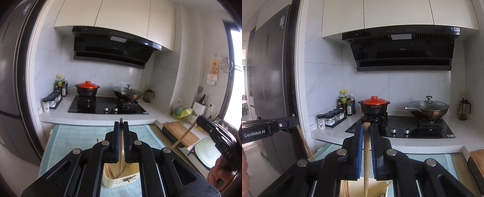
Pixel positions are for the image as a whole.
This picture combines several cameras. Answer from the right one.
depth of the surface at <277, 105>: 36 inches
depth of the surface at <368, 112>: 38 inches
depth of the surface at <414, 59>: 39 inches
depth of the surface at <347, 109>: 49 inches
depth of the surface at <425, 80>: 43 inches
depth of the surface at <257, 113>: 46 inches
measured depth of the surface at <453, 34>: 25 inches
